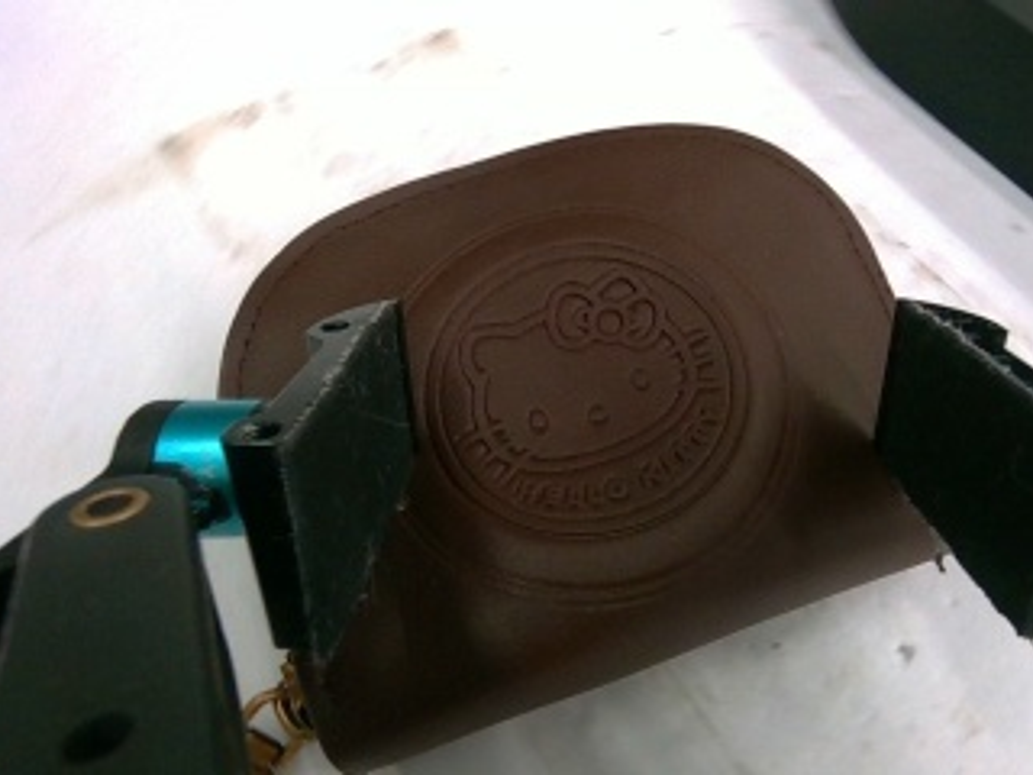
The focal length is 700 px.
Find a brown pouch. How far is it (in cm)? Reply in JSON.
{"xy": [631, 269], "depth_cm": 10.4}
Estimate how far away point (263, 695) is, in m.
0.10
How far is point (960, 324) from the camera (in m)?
0.08
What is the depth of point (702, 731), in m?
0.11
